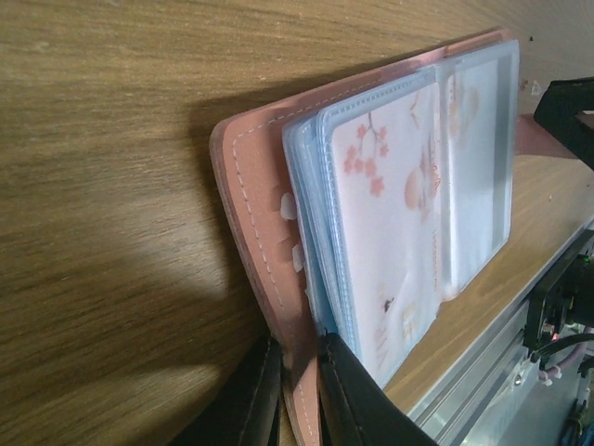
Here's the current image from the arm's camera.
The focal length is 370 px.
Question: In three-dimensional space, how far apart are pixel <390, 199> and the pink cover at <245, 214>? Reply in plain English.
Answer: About 0.045 meters apart.

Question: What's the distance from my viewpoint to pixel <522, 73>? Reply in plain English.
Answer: Its depth is about 0.187 meters.

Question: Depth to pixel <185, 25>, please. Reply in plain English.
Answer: 0.067 meters or so.

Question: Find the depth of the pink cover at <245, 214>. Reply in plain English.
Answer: I'd estimate 0.076 meters.

